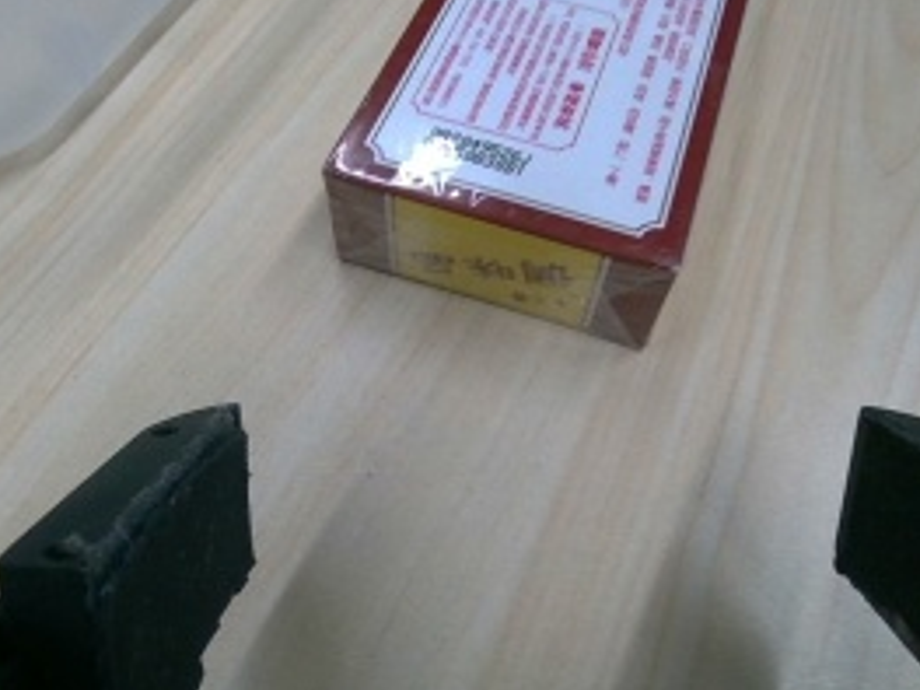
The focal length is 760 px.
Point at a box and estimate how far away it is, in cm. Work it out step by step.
Pixel: (519, 162)
Endpoints: (375, 84), (701, 165)
Apparent span = sqrt((701 - 375)**2 + (165 - 84)**2) = 336 px
True span ~ 5.8 cm
Distance from the camera = focal length * true span / apparent span = 760 * 5.8 / 336 = 13.1 cm
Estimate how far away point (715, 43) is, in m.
0.141
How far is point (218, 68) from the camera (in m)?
0.166
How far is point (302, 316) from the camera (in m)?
0.138
